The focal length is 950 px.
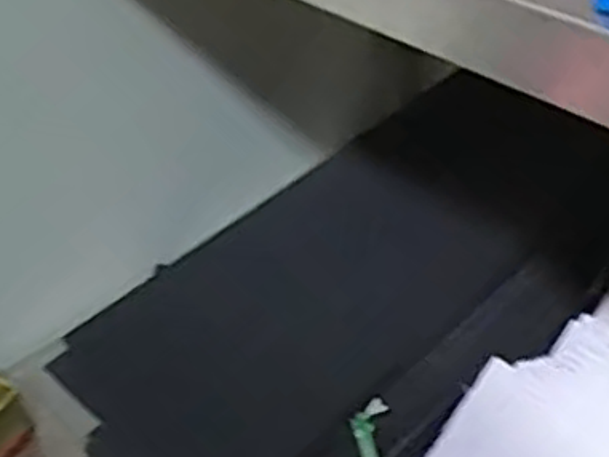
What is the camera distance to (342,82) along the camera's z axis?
978mm

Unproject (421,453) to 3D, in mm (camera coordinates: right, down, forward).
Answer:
(97, 187, 778)

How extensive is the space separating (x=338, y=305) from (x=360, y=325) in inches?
0.90

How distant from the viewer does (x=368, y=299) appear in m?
0.687

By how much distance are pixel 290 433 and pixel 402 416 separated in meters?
0.120

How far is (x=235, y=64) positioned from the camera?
91.0 cm

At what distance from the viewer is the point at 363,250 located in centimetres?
71.2

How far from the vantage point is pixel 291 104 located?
0.996m

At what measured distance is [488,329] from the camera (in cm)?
78.4

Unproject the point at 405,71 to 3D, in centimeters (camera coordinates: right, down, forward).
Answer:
(10.6, -16.4, 100.9)

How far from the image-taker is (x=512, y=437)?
2.422 ft

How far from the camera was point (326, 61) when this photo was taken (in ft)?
3.024

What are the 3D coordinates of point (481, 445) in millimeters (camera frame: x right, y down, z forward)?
(141, 172, 745)

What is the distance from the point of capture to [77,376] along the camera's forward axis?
0.673m
